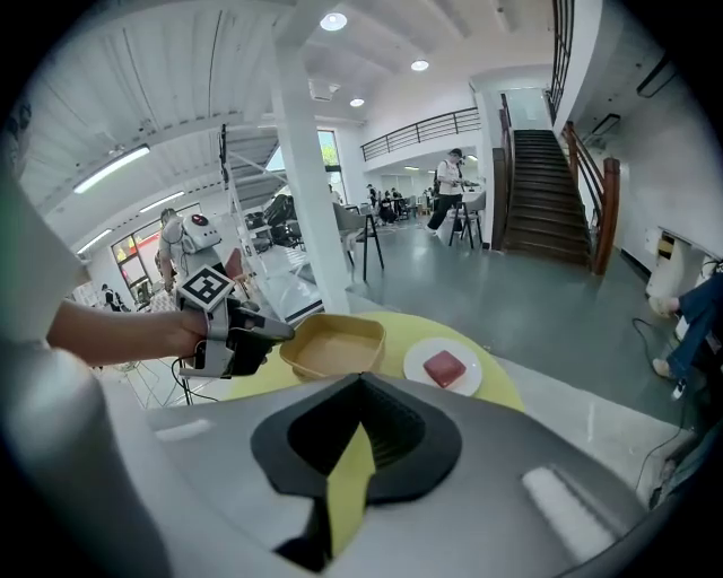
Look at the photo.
### The surface at <498, 242> farther than the surface at <434, 289> by?
46 cm

### How far off is the surface at <369, 137> from whoever took this picture?
574 cm

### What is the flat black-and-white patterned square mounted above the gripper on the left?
A visual tracking marker

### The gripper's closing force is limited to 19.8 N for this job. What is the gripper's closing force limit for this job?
19.8 N

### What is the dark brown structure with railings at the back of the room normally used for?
Walking between floors

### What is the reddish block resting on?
The reddish block is on a white plate.

### checking depth order, the surface at <520, 263> or the white plate at <419, 362> nearer the camera?
the white plate at <419, 362>

